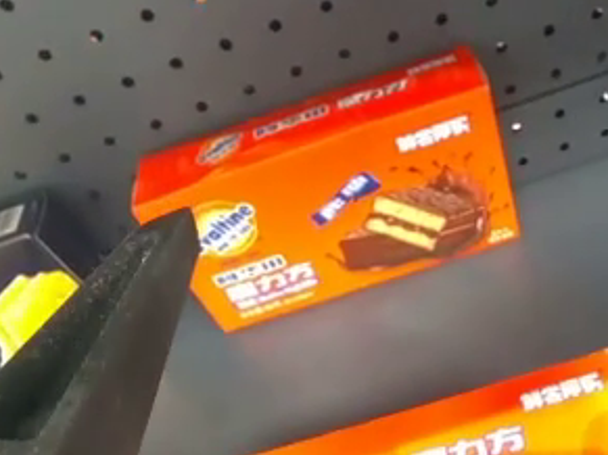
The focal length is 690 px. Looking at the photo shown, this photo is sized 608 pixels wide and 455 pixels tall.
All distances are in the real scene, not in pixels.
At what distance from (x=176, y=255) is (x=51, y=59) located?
0.785ft

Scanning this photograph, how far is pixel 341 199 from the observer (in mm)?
342

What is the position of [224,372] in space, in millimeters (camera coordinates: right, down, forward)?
(-41, 79, 378)

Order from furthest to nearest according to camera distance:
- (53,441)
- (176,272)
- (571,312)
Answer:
(571,312)
(176,272)
(53,441)

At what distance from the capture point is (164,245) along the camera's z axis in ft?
0.383

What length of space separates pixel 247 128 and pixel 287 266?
73 mm

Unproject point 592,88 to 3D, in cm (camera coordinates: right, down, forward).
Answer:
(15.3, -7.4, 35.5)

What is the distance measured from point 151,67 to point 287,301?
5.38 inches

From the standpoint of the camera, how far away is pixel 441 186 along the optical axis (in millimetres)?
340

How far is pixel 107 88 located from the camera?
0.342 m

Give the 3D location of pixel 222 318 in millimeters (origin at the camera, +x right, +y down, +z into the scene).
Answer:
(-43, 50, 388)

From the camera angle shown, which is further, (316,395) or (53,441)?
(316,395)

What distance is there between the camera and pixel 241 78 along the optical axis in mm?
344

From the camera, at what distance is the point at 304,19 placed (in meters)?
0.327

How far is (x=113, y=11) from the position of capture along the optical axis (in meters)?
0.319

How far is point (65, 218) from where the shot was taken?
0.377 meters

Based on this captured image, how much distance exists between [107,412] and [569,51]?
0.317m

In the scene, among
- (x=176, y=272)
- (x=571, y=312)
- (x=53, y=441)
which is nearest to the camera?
(x=53, y=441)

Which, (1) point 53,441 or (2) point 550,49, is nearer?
(1) point 53,441

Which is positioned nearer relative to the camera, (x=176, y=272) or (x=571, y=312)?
(x=176, y=272)

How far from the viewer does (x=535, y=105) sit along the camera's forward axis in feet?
1.183

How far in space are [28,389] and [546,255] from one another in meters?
0.309

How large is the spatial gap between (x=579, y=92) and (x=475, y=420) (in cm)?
23.5
